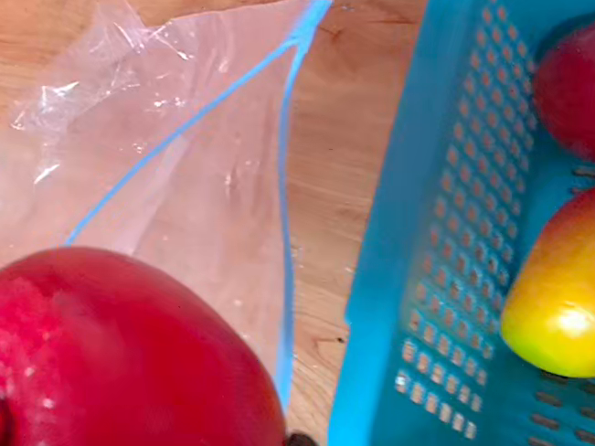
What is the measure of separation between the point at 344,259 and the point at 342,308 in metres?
0.03

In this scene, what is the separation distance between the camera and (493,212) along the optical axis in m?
0.32

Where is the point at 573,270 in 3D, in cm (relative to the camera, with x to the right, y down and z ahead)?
(10.0, 1.4, 29.4)

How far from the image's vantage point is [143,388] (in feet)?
0.27

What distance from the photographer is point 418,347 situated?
0.874 feet

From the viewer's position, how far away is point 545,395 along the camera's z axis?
32.7 centimetres

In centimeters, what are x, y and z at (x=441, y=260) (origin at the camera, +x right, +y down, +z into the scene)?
(5.2, 1.1, 27.9)

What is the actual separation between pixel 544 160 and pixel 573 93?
45mm

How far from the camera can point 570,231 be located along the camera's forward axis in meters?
0.30

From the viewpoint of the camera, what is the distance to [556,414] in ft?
1.06

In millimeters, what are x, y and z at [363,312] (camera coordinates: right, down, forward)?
(20, 29, 250)

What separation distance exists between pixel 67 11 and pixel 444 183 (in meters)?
0.38

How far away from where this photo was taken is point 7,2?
0.55 m

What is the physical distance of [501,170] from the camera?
32.2 centimetres

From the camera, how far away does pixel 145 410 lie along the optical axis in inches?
3.24

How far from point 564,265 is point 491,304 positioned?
0.04 m
